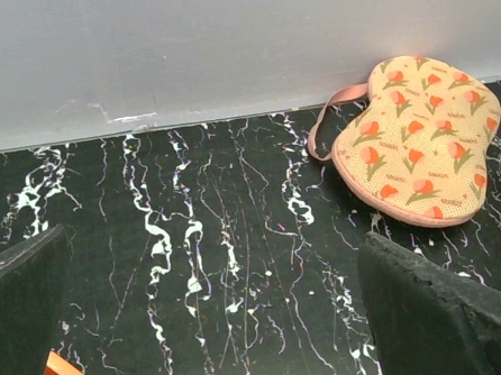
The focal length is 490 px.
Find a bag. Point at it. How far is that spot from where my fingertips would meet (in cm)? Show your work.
Where the fingertips would meet: pixel (211, 245), depth ≈ 14.9 cm
Bag: pixel (410, 148), depth ≈ 58.8 cm
Forward = object depth − fingertip depth = 58.8 − 14.9 = 43.9 cm
Right of the fingertips ≈ 23.5 cm
Down from the fingertips ≈ -6.2 cm
Total distance = √(forward² + right² + down²) = √(43.9² + 23.5² + (-6.2)²) = 50.2 cm
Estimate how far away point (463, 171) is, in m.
0.56
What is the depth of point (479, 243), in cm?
54.1
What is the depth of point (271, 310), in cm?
48.8
